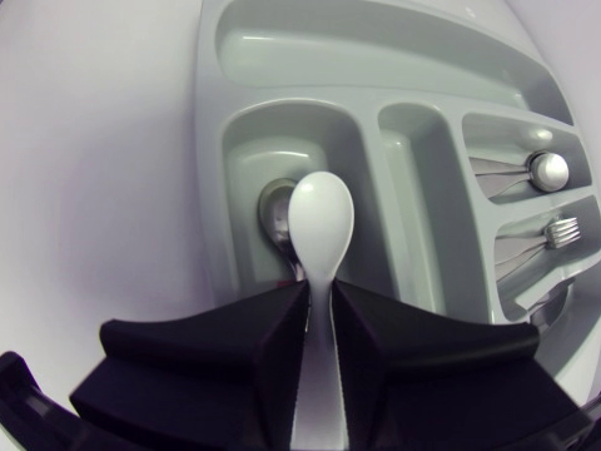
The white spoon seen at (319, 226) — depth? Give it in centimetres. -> About 11.6 cm from the camera.
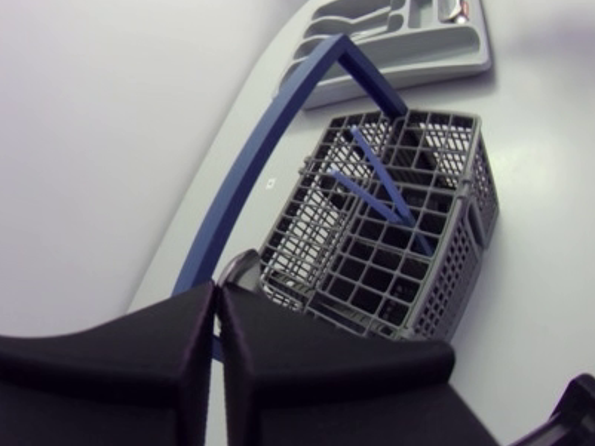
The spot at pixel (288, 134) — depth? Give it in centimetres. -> About 56.1 cm from the camera.
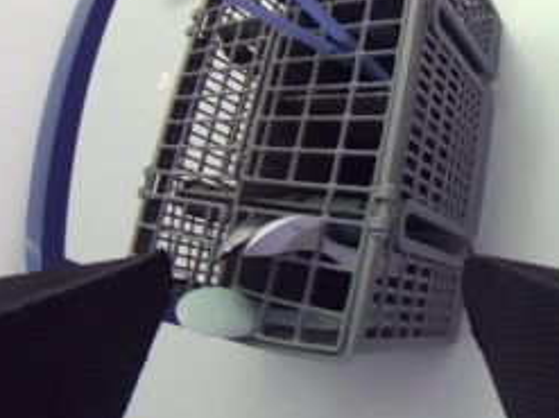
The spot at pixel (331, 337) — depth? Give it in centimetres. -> About 18.5 cm from the camera.
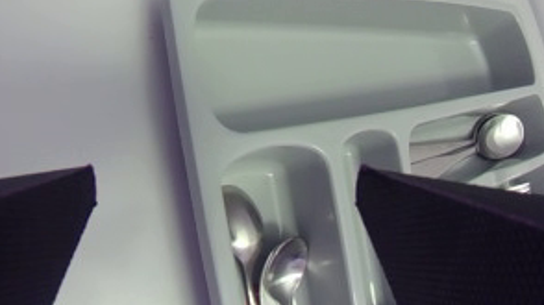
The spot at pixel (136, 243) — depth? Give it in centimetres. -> About 19.6 cm from the camera.
